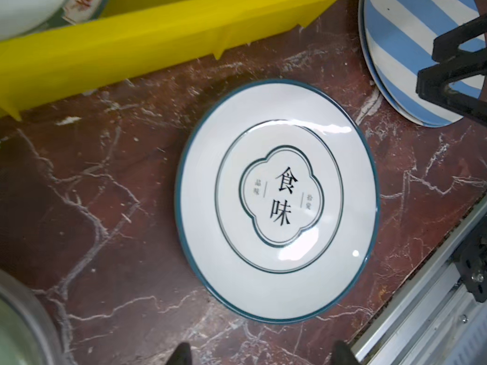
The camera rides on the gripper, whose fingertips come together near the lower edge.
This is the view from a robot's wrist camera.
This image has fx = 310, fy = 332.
Measured along the approach axis, the fingertips are short of the printed plate at (277, 198) by 0.194 meters.
To be in line with the printed plate at (277, 198), the fingertips should slide 0.018 meters to the right.
